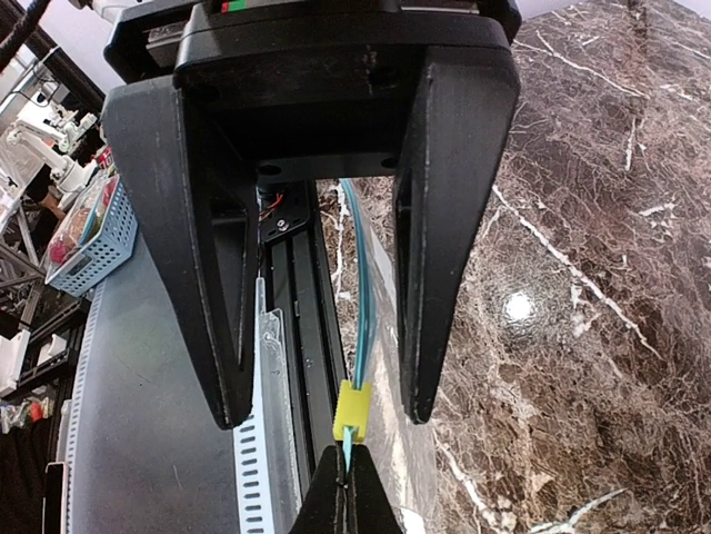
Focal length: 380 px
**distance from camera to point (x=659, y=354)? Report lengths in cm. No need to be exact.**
21cm

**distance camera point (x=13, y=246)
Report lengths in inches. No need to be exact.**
100in

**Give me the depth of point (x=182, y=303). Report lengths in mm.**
73mm

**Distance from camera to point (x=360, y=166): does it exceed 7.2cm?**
Yes

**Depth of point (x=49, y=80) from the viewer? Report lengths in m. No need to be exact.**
0.62m

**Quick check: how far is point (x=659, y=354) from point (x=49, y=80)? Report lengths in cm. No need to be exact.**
112cm

